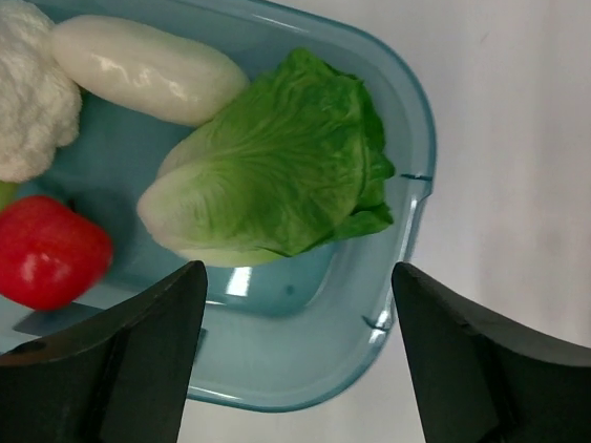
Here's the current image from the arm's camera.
[request] If a line-scan sensor read this frame column by column starting from the left edge, which would it capture first, the lettuce or the red tomato near [39, 251]?
[reply] The red tomato.
[request] In image pixel coordinates, with x growing rightward, does the lettuce have a smaller x value than the red tomato near [39, 251]?
[reply] No.
